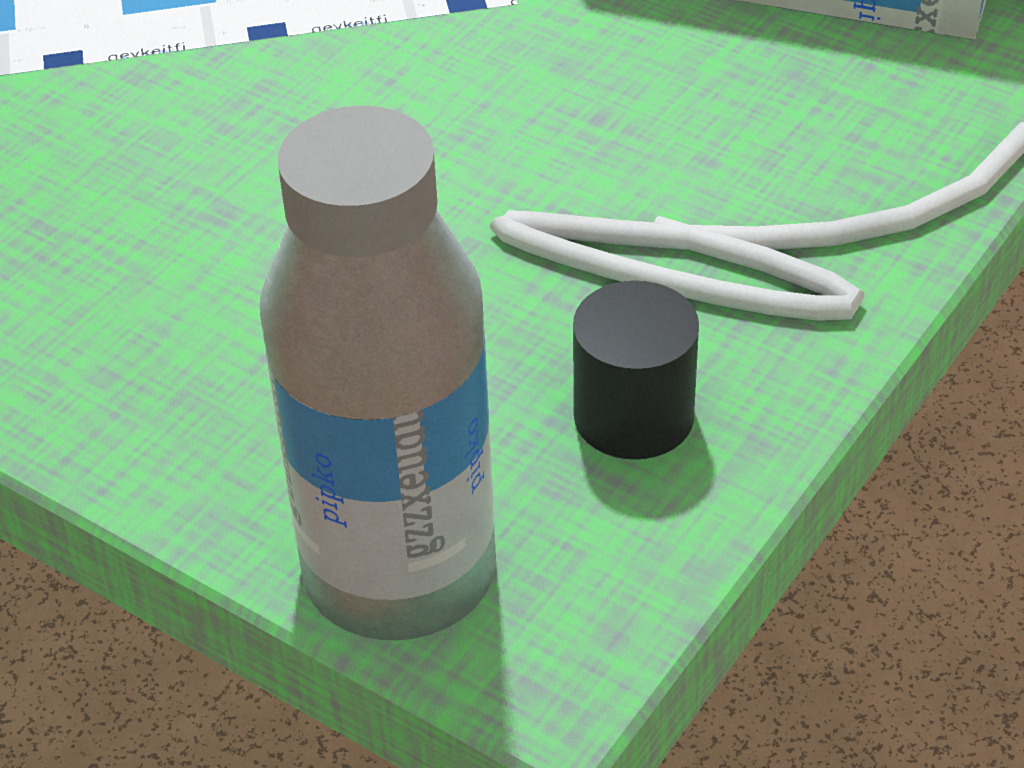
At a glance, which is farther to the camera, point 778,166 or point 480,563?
point 778,166

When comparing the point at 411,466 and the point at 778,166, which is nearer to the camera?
the point at 411,466

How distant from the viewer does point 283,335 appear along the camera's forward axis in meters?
0.408

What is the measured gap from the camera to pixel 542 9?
24.89 inches

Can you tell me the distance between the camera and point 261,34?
0.627m

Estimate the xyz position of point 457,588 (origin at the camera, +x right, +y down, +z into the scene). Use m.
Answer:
(-0.012, 0.046, 0.460)

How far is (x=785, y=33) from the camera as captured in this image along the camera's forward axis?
620mm

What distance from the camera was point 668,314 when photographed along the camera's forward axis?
49.1 cm

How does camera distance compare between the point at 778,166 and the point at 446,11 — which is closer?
the point at 778,166

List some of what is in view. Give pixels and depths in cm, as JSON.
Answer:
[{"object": "bottle", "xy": [379, 379], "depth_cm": 40.4}]

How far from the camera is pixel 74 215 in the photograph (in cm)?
57.1

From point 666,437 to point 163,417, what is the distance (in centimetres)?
12.7

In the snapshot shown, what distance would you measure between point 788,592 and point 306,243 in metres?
0.948

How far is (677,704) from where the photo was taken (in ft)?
1.530

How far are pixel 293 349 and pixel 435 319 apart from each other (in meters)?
0.029

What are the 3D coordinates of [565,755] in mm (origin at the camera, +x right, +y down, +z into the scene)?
(12, 80, 443)

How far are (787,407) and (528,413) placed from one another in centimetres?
6.5

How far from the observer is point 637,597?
0.472m
